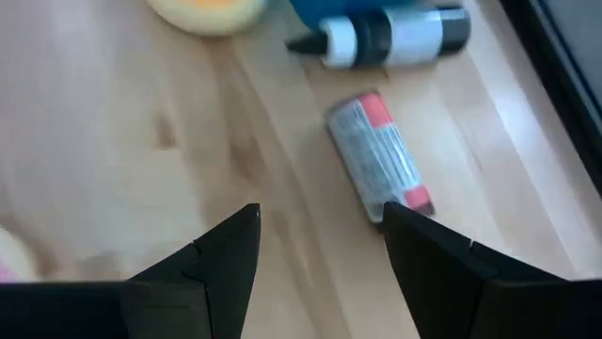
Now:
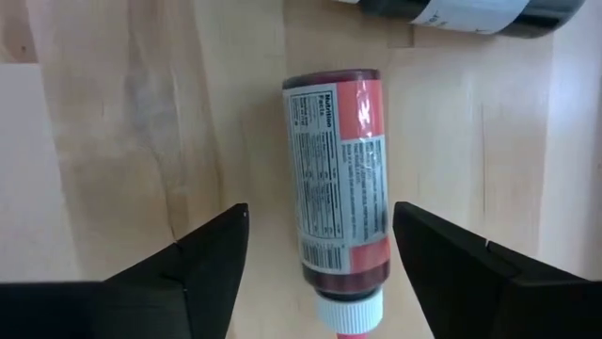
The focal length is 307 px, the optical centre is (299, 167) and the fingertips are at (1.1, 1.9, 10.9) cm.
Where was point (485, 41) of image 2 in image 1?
[430, 68]
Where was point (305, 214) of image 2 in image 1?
[366, 185]
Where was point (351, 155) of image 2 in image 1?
[383, 136]
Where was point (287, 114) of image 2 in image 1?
[334, 130]
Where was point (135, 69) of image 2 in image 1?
[233, 136]
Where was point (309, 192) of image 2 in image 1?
[365, 167]
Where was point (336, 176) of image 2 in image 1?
[378, 151]
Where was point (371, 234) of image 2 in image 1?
[413, 182]
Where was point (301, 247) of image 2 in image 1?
[369, 209]
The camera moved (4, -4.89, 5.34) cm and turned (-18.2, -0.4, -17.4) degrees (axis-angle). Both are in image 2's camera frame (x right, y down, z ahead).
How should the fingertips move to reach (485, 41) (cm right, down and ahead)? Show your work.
Same point in image 1: (430, 68)
Lens distortion: small
Corrected for the turn = (430, 68) rotated by (18.2, 0.4, 17.4) degrees = (496, 0)
Parallax in y = 0 − 41 = -41 px
Pixels from centre = 0 − 167 = -167 px
Depth = (focal length × move down − pixels from centre × move ahead) / parallax = (307 × (-4.89) − (-167) × 5.34) / (-41) = (-1501.23 − (-891.78)) / (-41) = -609.45 / (-41) = 14.9 cm
Right of the camera = (x − centre x) × depth / focal length = (485 − 299) × 14.9 / 307 = 9.0 cm
Down from the camera = (y − centre y) × depth / focal length = (41 − 167) × 14.9 / 307 = -6.1 cm
Offset = (right, down, depth) − fingertips = (9.0, -6.1, 14.9) − (1.1, 1.9, 10.9) = (7.9, -8.0, 4.0) cm
If I closed now, would that point be between the fingertips? no
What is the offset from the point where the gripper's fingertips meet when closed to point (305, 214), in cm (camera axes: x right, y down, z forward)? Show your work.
Same point in image 1: (366, 185)
Lens distortion: small
Corrected for the turn = (366, 185) rotated by (18.2, 0.4, 17.4) degrees = (376, 108)
Parallax in y = 108 − 214 = -106 px
Pixels from centre = 108 − 167 = -59 px
Depth = (focal length × move down − pixels from centre × move ahead) / parallax = (307 × (-4.89) − (-59) × 5.34) / (-106) = (-1501.23 − (-315.06)) / (-106) = -1186.17 / (-106) = 11.2 cm
Right of the camera = (x − centre x) × depth / focal length = (305 − 299) × 11.2 / 307 = 0.2 cm
Down from the camera = (y − centre y) × depth / focal length = (214 − 167) × 11.2 / 307 = 1.7 cm
Offset = (right, down, depth) − fingertips = (0.2, 1.7, 11.2) − (1.1, 1.9, 10.9) = (-0.9, -0.2, 0.3) cm
If I closed now, would that point be between the fingertips? yes
